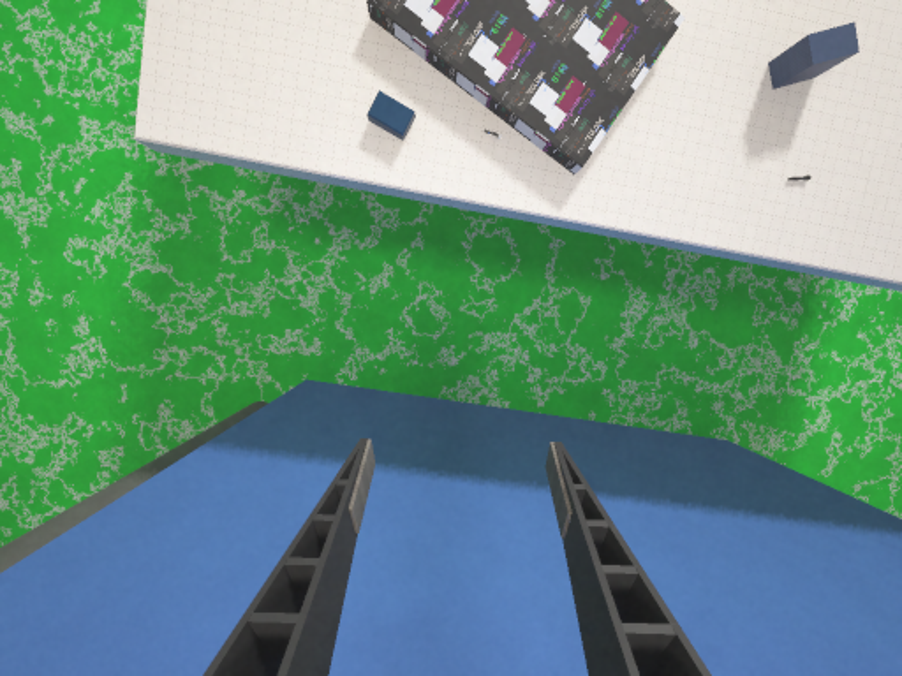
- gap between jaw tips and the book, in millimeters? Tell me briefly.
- My estimate: 341 millimetres.
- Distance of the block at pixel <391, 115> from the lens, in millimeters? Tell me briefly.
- 319 millimetres.
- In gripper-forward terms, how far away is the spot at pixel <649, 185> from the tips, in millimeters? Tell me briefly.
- Roughly 285 millimetres.
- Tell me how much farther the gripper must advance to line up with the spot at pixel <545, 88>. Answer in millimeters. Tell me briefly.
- Something like 292 millimetres.
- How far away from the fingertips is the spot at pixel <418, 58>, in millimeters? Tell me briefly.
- Approximately 348 millimetres.
